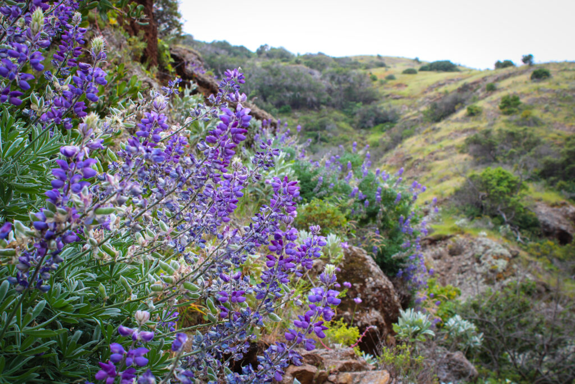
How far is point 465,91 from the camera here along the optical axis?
35844mm

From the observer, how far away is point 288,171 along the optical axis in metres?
4.50

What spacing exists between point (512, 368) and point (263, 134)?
22.5 ft

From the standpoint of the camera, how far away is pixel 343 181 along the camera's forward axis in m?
6.14

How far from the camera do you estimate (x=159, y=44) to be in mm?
7031

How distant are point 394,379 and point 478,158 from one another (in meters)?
22.6

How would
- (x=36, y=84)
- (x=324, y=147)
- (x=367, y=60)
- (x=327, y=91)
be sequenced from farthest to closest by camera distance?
(x=367, y=60) → (x=327, y=91) → (x=324, y=147) → (x=36, y=84)

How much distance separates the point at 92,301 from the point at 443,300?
803 cm

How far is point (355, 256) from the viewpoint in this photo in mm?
3920

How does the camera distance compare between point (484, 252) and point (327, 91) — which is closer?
point (484, 252)

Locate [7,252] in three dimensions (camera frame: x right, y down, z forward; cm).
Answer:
(-78, 17, 87)

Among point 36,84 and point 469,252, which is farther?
point 469,252

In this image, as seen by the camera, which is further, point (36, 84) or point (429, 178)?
point (429, 178)

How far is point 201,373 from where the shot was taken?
1.16 meters

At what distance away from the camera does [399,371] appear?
9.05 ft

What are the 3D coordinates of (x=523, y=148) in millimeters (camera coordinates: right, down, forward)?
(15497, -2844, 20531)

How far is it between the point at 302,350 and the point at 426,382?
1.50 meters

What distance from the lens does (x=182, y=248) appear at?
1262mm

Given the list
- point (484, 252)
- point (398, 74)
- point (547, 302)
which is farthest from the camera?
point (398, 74)

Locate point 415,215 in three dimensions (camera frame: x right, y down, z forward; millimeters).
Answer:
(2741, 504, 6668)

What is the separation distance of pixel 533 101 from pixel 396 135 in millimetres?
11476

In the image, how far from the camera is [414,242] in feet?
19.0

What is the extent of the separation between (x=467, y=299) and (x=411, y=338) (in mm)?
4334
